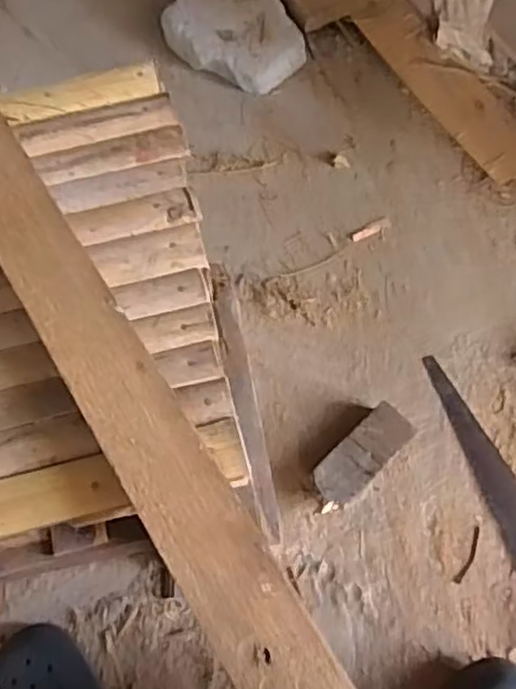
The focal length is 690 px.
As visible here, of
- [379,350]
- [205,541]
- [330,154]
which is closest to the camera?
[205,541]

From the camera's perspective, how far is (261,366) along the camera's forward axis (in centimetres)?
91.4

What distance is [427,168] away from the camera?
1.025 m

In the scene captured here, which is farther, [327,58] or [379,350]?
[327,58]

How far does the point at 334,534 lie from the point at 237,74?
2.291 ft

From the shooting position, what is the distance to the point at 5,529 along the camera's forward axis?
443mm

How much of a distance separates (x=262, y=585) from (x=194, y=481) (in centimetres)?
7.3

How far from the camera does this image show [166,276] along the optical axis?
51.7 centimetres

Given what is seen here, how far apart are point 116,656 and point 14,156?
0.560 metres

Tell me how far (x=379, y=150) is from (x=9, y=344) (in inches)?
28.03

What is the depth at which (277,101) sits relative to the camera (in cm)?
108.7

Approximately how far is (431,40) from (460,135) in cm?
17.1

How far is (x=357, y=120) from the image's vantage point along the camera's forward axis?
3.502 ft

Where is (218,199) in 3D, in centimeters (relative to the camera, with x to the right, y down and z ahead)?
(-5.8, -21.3, 101.8)

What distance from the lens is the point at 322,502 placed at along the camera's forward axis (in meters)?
0.802

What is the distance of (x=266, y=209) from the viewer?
3.314 feet

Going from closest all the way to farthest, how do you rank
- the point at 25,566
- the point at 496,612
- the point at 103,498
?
1. the point at 103,498
2. the point at 25,566
3. the point at 496,612

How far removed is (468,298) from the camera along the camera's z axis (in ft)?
3.096

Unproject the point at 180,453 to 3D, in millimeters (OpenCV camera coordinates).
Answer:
(-48, 68, 423)

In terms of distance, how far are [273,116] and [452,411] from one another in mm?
531

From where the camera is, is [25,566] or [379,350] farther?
[379,350]

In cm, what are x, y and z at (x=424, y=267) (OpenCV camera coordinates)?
(23.2, -10.7, 96.4)
